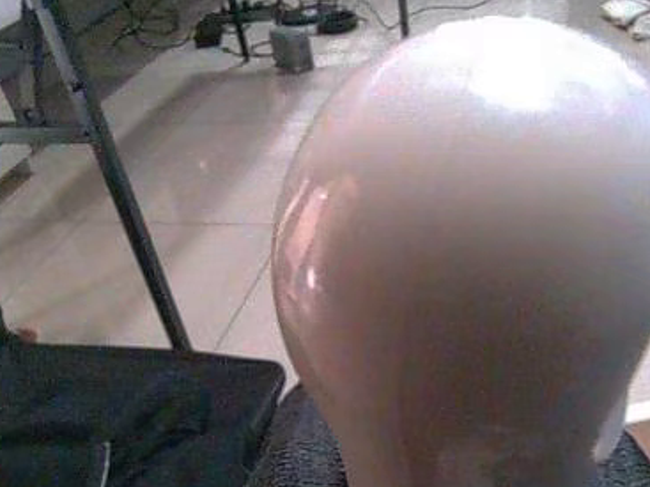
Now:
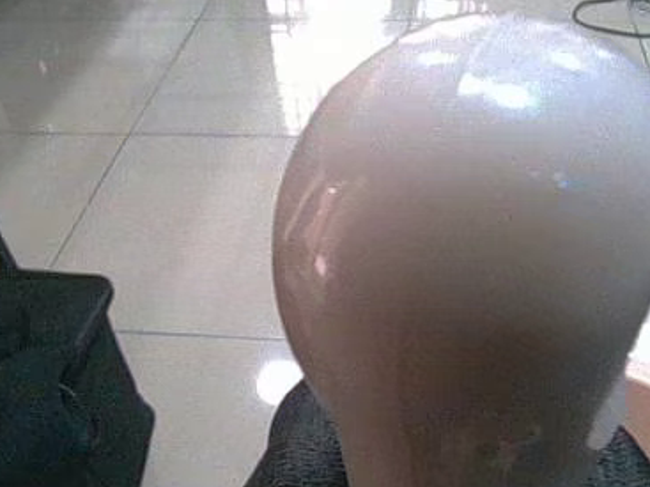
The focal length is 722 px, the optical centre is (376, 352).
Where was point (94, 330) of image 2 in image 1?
[268, 412]
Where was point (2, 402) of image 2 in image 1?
[192, 479]
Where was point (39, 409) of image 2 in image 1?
out of view
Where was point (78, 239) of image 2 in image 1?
[242, 323]
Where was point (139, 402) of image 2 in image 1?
hidden
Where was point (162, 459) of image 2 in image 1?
out of view
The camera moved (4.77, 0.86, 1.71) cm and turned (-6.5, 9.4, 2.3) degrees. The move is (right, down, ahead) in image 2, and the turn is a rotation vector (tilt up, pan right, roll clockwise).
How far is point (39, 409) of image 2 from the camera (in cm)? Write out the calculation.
Same point in image 1: out of view, so can't triangulate
Depth ≈ 60.1 cm
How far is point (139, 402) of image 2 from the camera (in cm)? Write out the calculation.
Same point in image 1: hidden, so can't triangulate
Depth ≈ 88.6 cm
